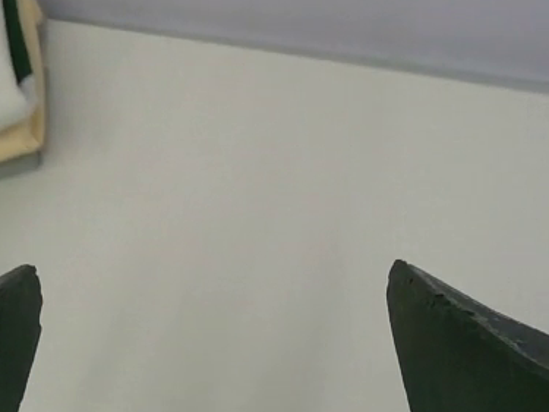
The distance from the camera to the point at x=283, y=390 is 38.1 centimeters.
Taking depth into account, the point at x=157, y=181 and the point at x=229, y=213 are 7.2 centimeters apart.
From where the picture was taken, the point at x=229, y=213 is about 46.0 centimeters away.
